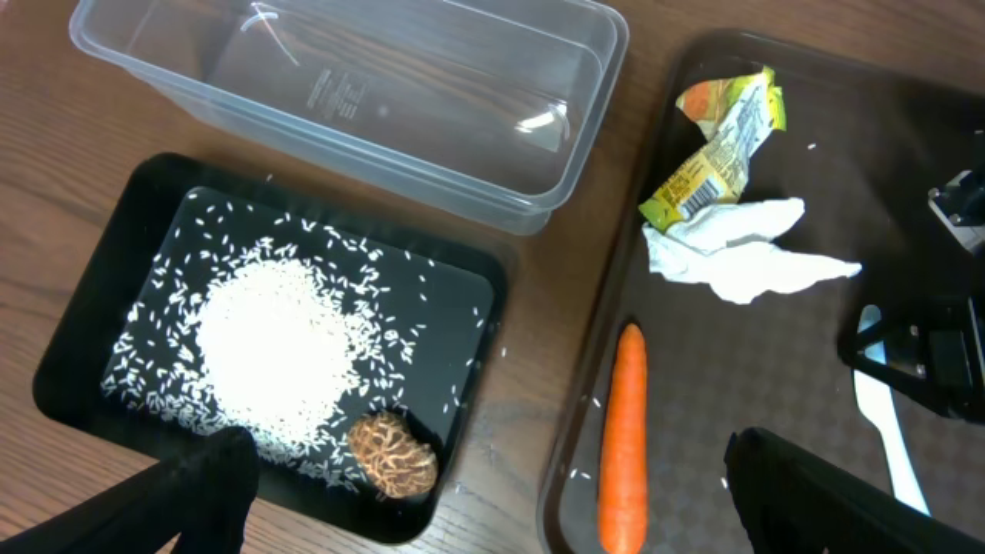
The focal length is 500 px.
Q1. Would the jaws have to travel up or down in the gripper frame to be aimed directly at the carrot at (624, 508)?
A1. down

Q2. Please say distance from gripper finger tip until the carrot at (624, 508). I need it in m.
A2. approx. 0.24 m

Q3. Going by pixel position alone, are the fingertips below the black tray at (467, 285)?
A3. yes

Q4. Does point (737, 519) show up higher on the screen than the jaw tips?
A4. no

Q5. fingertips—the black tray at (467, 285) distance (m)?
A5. approx. 0.26 m

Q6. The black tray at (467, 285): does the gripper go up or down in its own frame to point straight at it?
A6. down

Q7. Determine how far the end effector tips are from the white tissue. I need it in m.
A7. approx. 0.28 m

